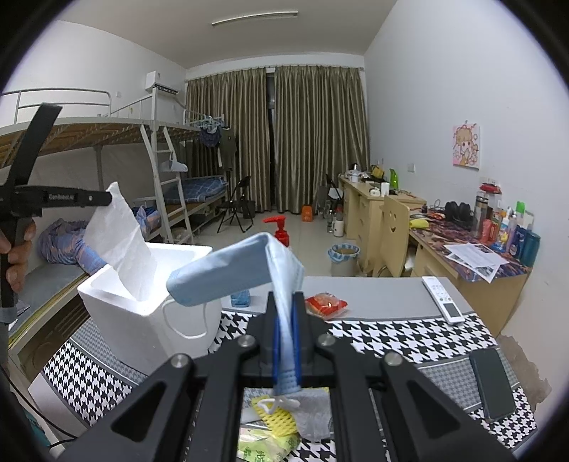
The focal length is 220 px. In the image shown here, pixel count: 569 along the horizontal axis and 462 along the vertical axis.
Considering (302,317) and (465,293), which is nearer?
(302,317)

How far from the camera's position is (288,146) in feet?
11.614

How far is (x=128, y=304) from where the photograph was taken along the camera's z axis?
0.198 meters

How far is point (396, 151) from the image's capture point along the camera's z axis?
2.243m

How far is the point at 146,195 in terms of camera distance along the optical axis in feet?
9.128

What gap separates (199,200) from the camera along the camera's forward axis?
2966 mm

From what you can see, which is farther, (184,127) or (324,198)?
(324,198)

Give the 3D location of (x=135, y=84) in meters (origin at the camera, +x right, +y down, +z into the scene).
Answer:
(-2.190, -2.301, 1.972)

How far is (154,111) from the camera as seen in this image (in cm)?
152.1

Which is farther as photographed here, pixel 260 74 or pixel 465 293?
pixel 260 74

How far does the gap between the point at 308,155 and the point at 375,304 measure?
3.542 m

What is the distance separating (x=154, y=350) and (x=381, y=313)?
16.60 inches

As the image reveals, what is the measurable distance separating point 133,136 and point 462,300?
118.07 inches

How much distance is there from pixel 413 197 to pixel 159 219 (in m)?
2.451

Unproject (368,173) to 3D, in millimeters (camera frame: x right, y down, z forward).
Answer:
(1196, -983, 2853)

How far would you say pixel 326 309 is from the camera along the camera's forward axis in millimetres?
410

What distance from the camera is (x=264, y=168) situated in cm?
372.7
